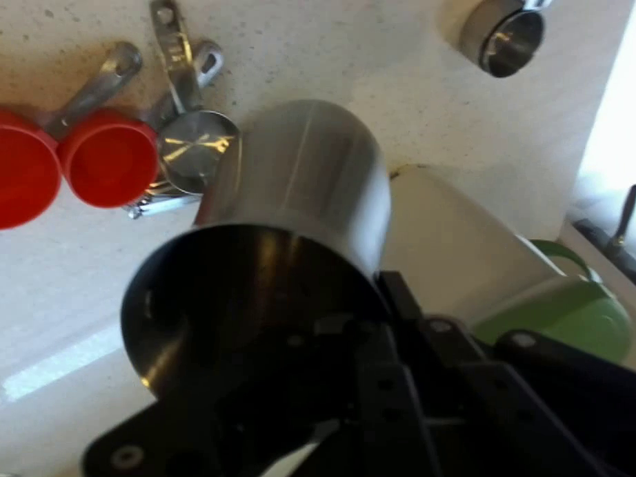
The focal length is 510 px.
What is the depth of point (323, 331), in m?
0.131
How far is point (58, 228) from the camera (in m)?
0.400
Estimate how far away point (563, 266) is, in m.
0.731
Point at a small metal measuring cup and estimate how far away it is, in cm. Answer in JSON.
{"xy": [504, 28], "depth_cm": 38.1}
